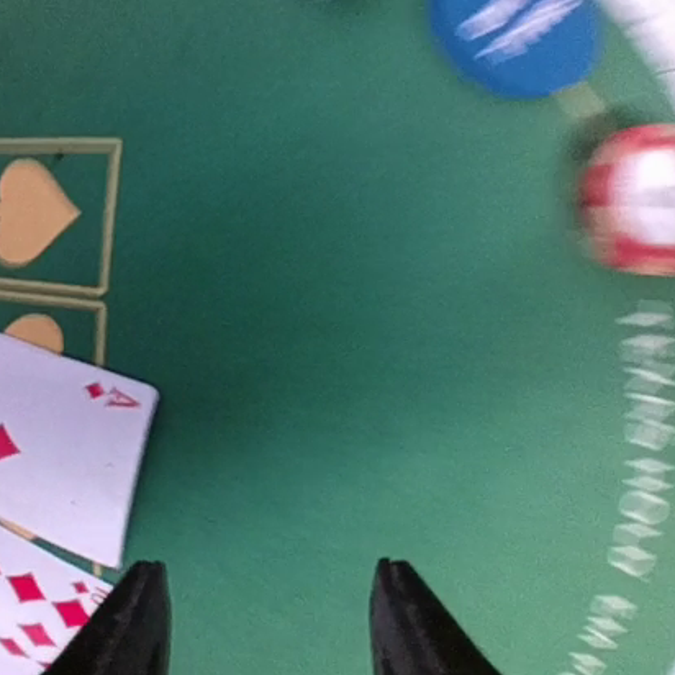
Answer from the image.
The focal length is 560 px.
> To slide the card near [28, 433] until it touches the red chip near [654, 217], which way, left or right, must the card near [28, 433] be pushed as seen in the image?
Right
> With pixel columns counted from the left edge, is the red chip near [654, 217]'s column minus the centre column positive or negative?
Positive
> Scanning the camera image from right to left, does the card near [28, 433] show up later than the gripper?
Yes
